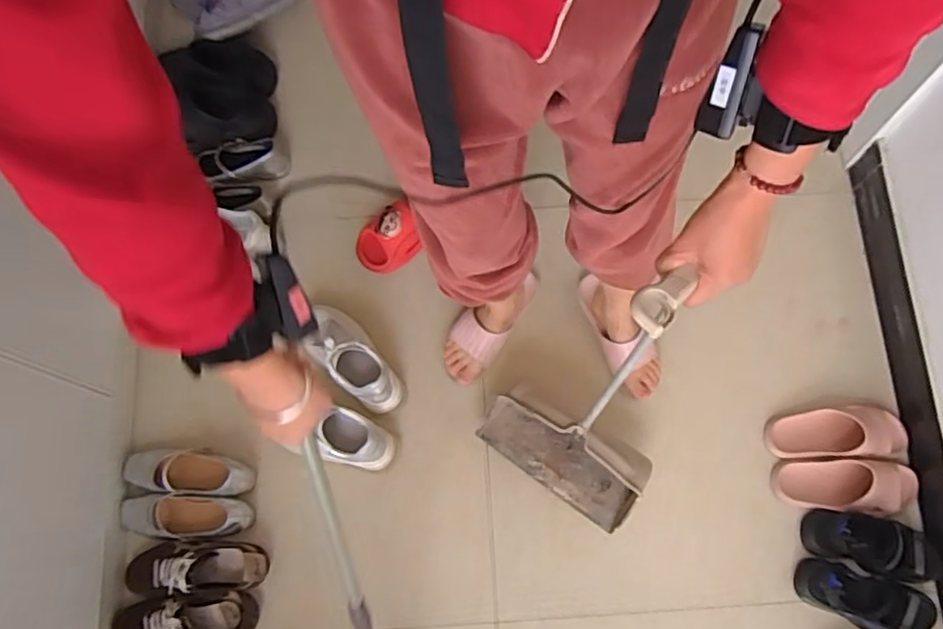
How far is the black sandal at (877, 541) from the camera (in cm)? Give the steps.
Opposite edges: (799, 527), (937, 560)
Real size parallel to the image plane ≈ 25.7 cm
Size in pixels = √((937 − 799)² + (560 − 527)²) = 142 px
Focal length ≈ 620 px
Depth = focal length × real size ÷ size in pixels = 620 × 25.7 ÷ 142 = 112.2 cm
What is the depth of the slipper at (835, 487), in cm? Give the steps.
Opposite edges: (770, 476), (918, 491)
Real size parallel to the image plane ≈ 27.6 cm
Size in pixels = √((918 − 770)² + (491 − 476)²) = 149 px
Depth = focal length × real size ÷ size in pixels = 620 × 27.6 ÷ 149 = 114.8 cm
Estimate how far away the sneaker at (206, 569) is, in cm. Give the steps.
Opposite edges: (124, 572), (270, 562)
Real size parallel to the image plane ≈ 26.3 cm
Size in pixels = √((270 − 124)² + (572 − 562)²) = 146 px
Depth = focal length × real size ÷ size in pixels = 620 × 26.3 ÷ 146 = 111.7 cm
